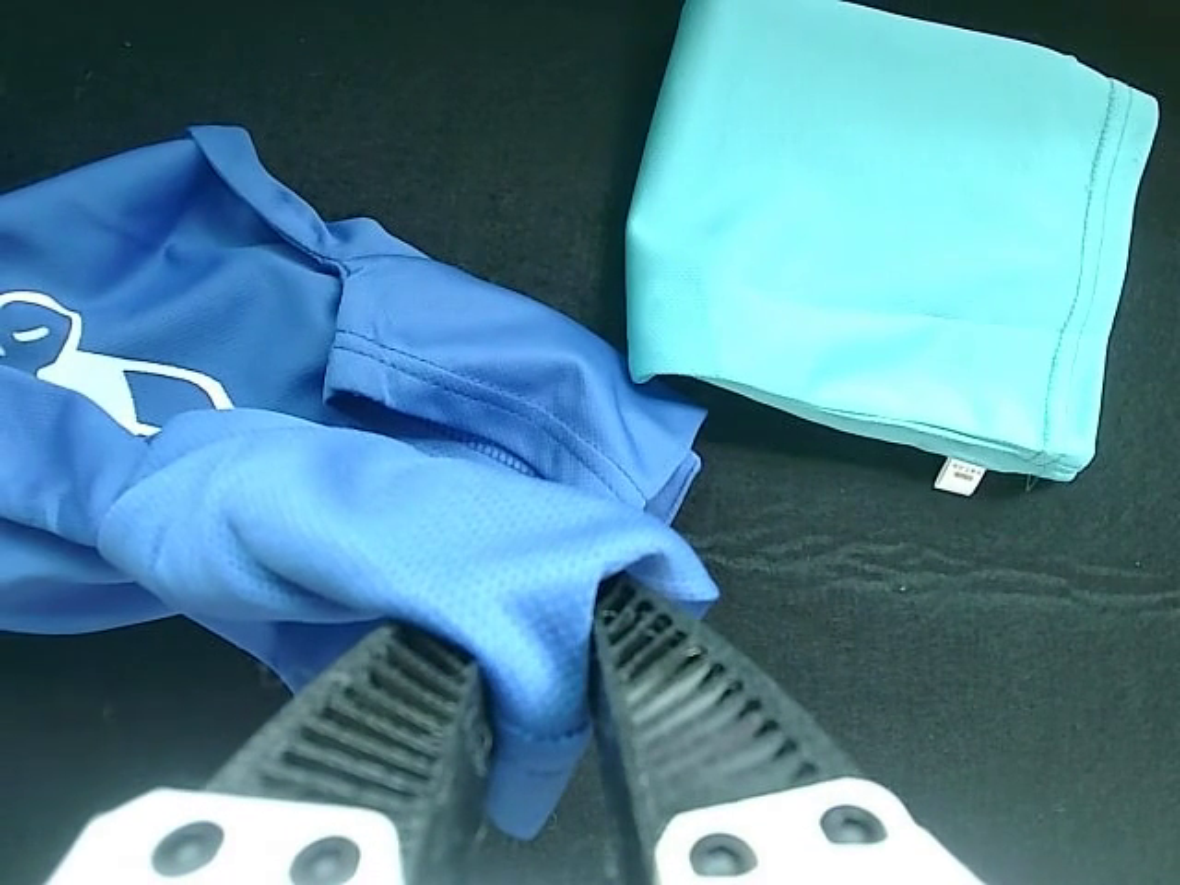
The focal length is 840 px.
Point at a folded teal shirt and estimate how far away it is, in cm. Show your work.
Position in the image: (887, 242)
Endpoints: (638, 172), (1123, 282)
Apparent span = √((1123 - 638)² + (282 - 172)²) = 497 px
True span ≈ 17.3 cm
Distance = focal length · true span / apparent span = 840 · 17.3 / 497 = 29.2 cm
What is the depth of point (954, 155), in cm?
28.9
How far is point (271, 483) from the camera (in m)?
0.122
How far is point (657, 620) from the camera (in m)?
0.109
